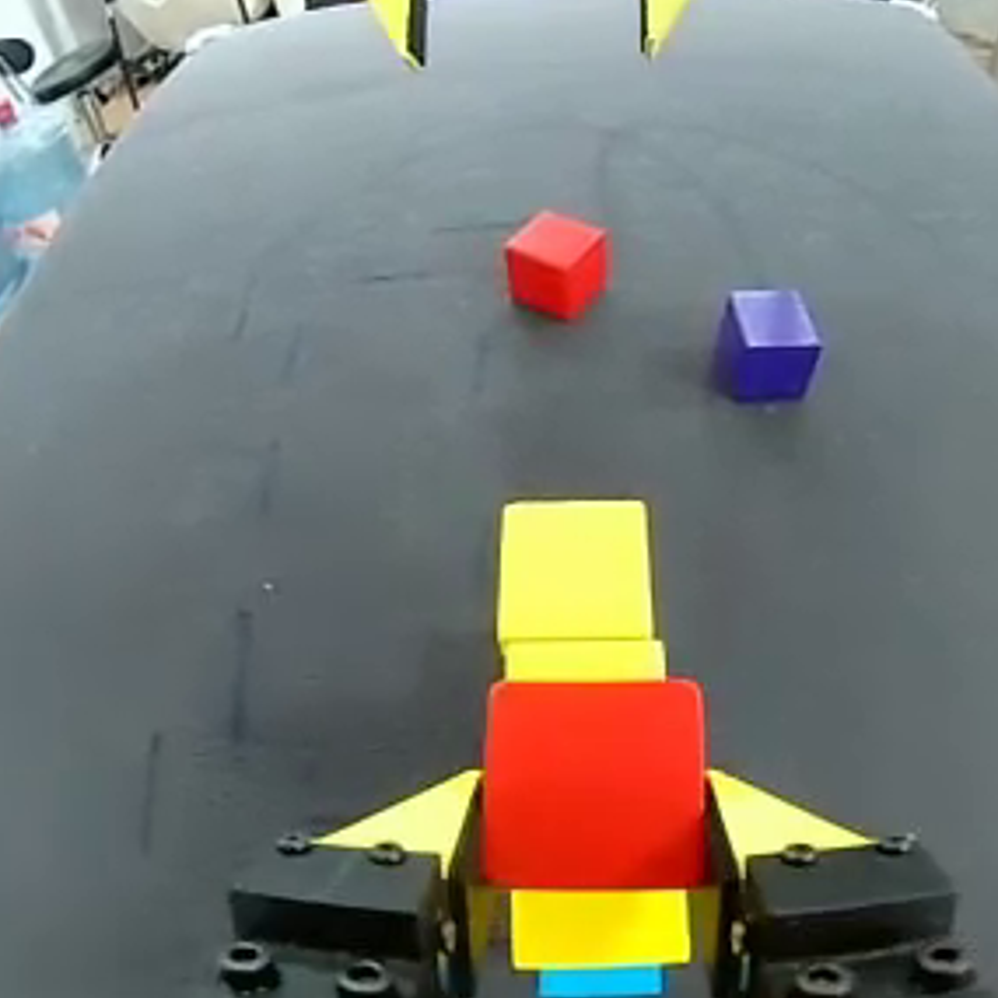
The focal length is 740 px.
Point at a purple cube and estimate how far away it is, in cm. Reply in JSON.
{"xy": [772, 348], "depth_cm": 26.1}
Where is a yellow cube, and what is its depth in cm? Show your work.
Position in the image: (576, 558)
Opposite edges: (502, 577), (649, 568)
Apparent size = √((649 - 502)² + (577 - 568)²) = 147 px
Actual size ≈ 2.9 cm
Depth = focal length · actual size / apparent size = 740 · 2.9 / 147 = 14.6 cm
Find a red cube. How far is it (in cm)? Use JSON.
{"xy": [562, 257], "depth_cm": 28.5}
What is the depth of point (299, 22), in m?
0.514
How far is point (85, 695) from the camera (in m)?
0.219
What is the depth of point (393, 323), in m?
0.308
